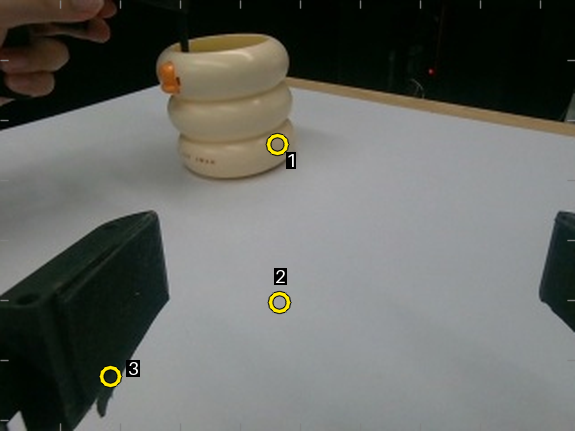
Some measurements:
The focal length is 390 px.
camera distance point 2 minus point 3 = 0.134 meters.
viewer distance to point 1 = 0.321 meters.
